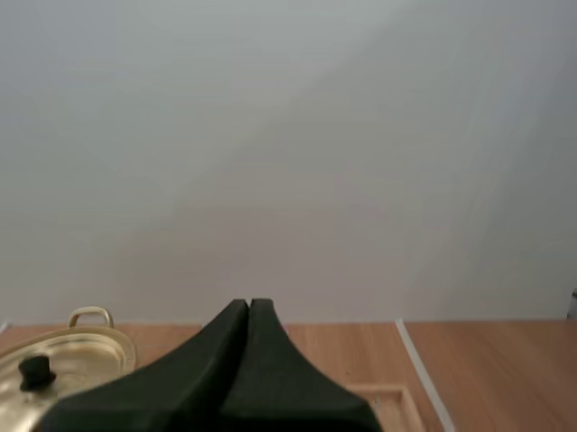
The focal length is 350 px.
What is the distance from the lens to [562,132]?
44.7cm

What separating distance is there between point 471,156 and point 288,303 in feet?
1.09

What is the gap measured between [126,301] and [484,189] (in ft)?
1.79

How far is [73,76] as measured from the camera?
425 mm

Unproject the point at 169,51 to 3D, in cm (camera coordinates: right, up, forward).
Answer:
(-14.7, 20.3, 41.8)

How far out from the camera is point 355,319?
525mm

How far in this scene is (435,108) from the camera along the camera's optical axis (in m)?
0.44

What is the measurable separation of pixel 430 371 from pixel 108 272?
1.520ft

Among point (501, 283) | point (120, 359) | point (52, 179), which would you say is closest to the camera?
point (120, 359)

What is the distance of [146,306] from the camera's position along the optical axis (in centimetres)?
53.6

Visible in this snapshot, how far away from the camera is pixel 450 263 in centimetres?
50.9

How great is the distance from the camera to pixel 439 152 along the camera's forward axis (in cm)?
45.8

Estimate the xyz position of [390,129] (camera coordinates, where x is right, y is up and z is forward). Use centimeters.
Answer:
(12.9, 11.7, 44.8)

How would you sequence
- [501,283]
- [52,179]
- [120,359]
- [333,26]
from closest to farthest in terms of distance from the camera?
[120,359]
[333,26]
[52,179]
[501,283]

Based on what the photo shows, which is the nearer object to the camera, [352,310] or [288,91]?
[288,91]

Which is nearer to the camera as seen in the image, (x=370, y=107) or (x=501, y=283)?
(x=370, y=107)

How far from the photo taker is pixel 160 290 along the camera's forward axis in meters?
0.53

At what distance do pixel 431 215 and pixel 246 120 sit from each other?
0.28 meters

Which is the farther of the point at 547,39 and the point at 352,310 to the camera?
the point at 352,310

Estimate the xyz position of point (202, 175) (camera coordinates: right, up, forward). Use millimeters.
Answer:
(-118, 59, 468)

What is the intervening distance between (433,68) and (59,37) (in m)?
0.45

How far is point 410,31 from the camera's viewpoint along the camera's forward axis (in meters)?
0.41

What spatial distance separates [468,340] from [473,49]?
1.234ft
